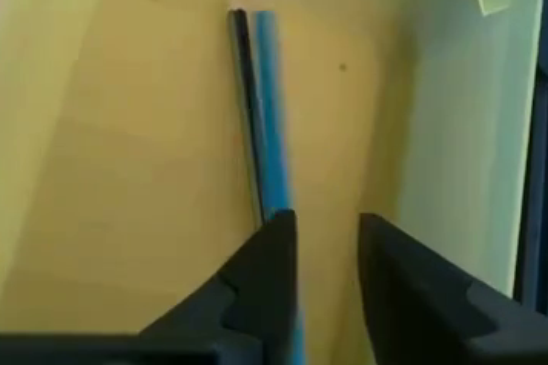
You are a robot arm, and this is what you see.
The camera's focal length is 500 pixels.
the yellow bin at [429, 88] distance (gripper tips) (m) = 0.09
